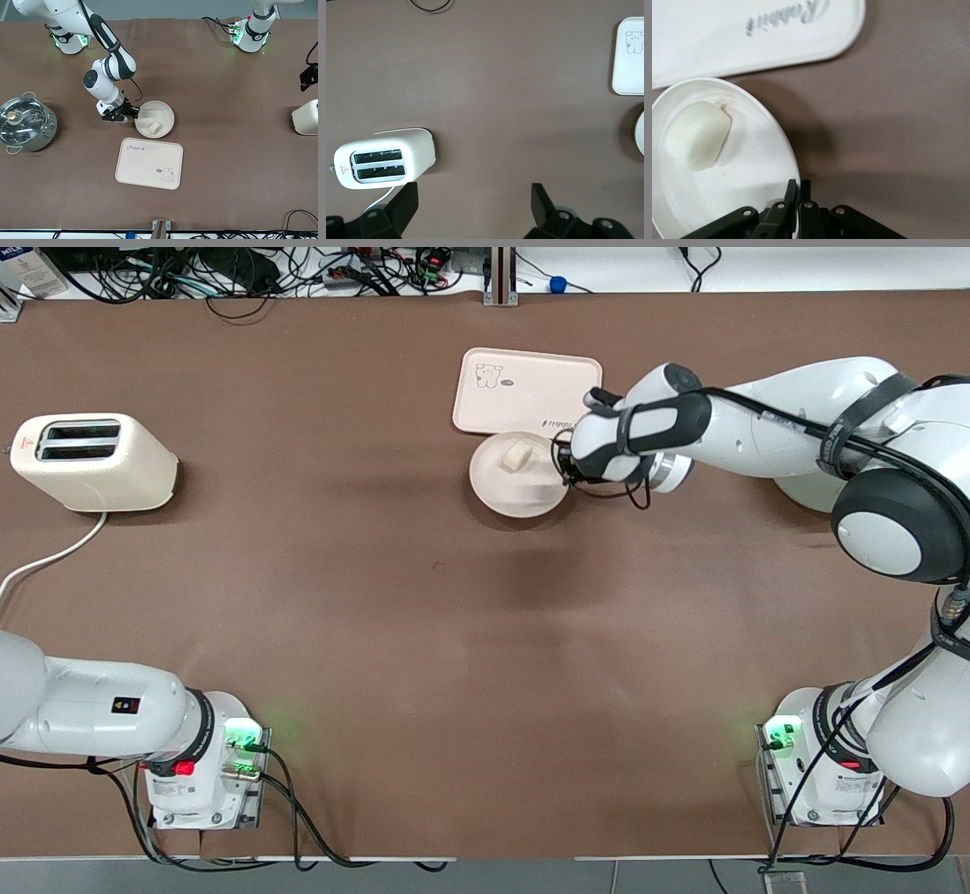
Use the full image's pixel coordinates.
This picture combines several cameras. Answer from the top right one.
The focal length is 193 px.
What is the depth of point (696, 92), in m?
0.168
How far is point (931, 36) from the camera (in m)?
0.136
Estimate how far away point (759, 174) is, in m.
0.174
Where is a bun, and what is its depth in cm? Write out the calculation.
Location: (696, 134)
Edge pixels: (681, 163), (712, 104)
Span in pixels = sqrt((712 - 681)^2 + (163 - 104)^2) = 67 px
Physical span ≈ 5.6 cm
Distance from the camera = focal length * physical span / span in pixels = 193 * 5.6 / 67 = 16.1 cm
